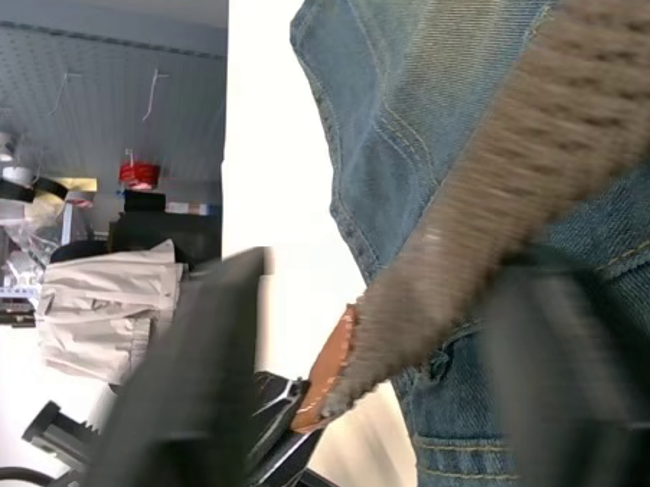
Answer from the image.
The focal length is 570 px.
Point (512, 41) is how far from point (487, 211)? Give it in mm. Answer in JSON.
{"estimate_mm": 125}
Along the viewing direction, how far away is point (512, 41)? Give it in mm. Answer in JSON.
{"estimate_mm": 185}
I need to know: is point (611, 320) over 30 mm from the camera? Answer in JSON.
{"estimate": true}
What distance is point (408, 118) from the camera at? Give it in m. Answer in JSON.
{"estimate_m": 0.256}
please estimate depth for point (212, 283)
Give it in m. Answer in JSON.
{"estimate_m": 0.083}
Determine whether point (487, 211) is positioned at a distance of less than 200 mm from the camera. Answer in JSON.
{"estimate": true}
